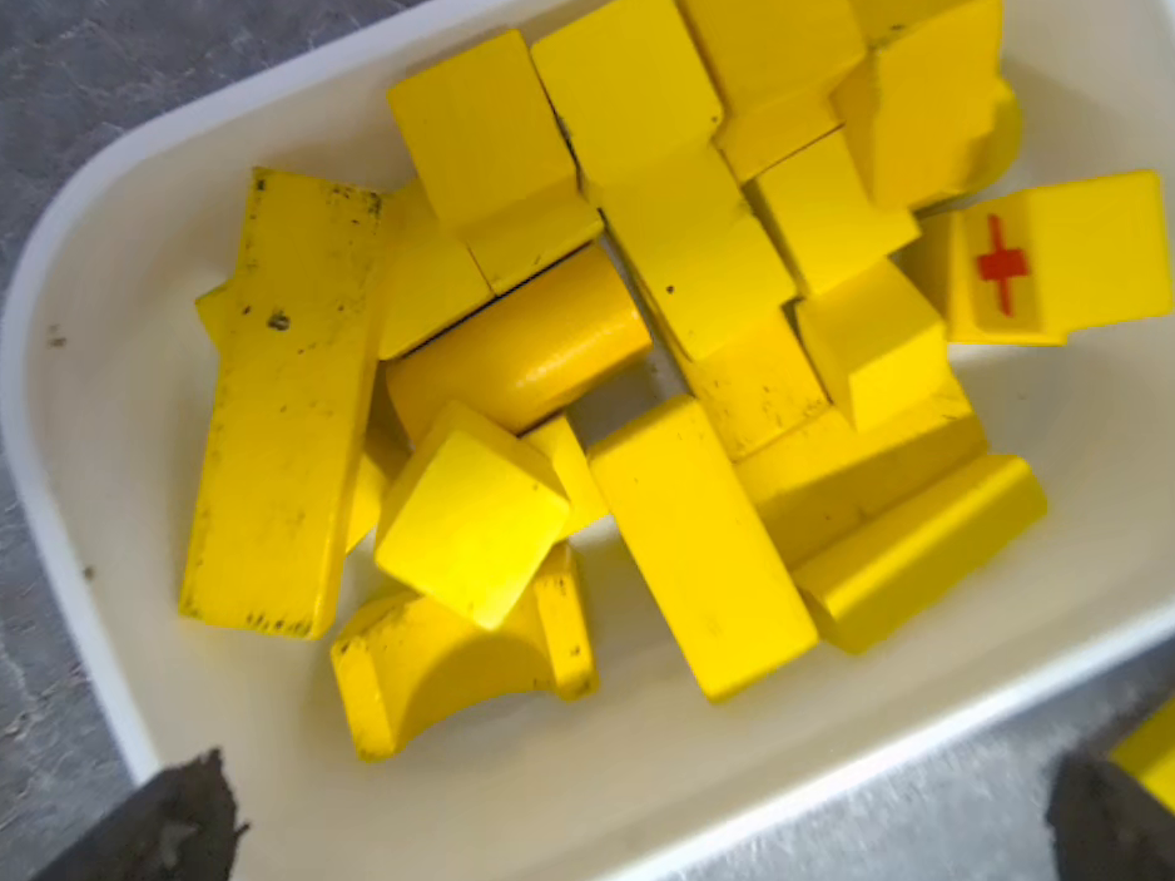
Q1. Of the bright yellow painted wooden block at (293,389) and the white plastic tub at (410,864), which object has the smaller physical size?
A1. the bright yellow painted wooden block

Q2. Considering only the image's vertical axis, to reach the bright yellow painted wooden block at (293,389), which way does the white plastic tub at (410,864) need to move?
A2. up

